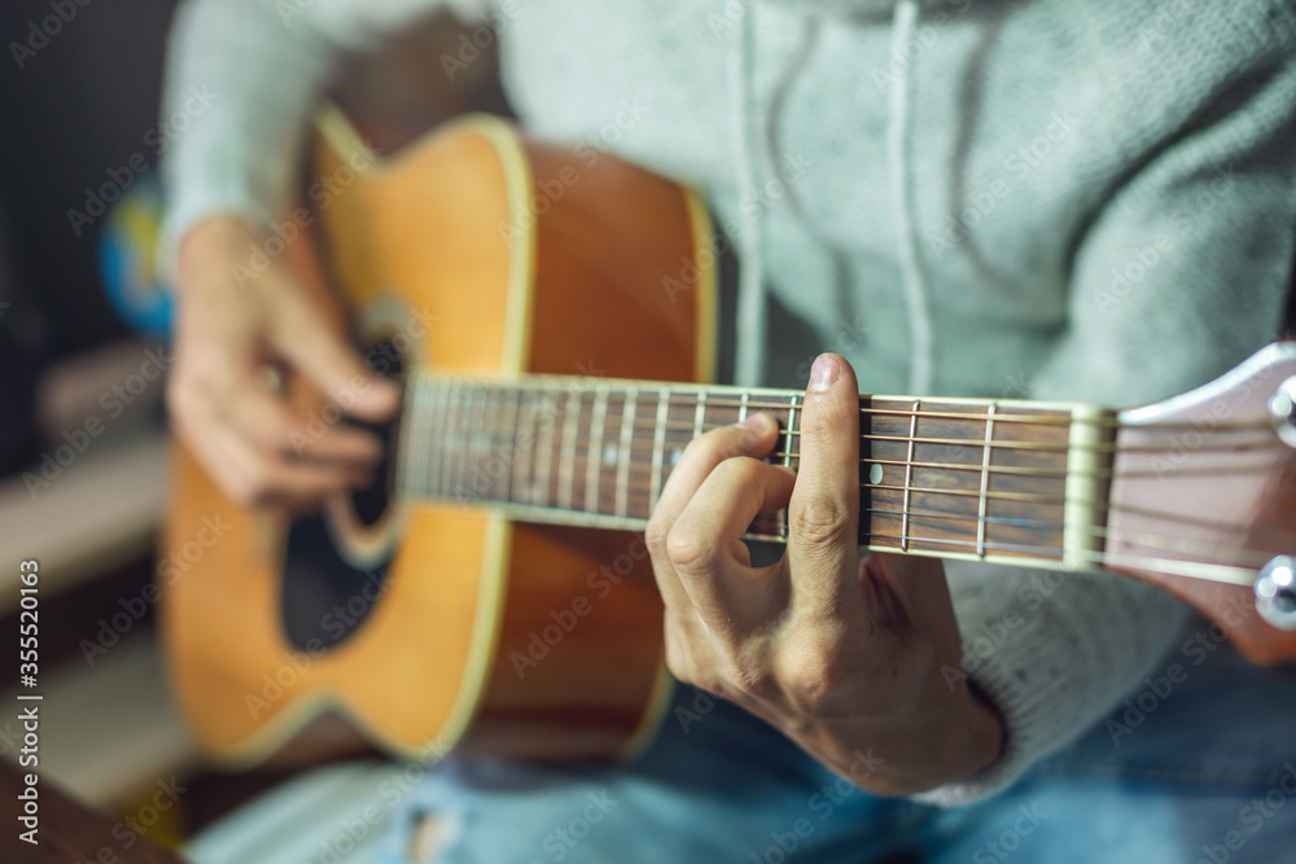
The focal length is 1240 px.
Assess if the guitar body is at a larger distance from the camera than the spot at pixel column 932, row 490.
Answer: yep
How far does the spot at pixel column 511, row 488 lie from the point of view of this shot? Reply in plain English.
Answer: 61 centimetres or so.
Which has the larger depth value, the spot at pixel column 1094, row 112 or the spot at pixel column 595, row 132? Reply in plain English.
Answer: It's the spot at pixel column 595, row 132.
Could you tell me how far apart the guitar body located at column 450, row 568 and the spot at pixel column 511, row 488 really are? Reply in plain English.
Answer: The distance is about 8 centimetres.
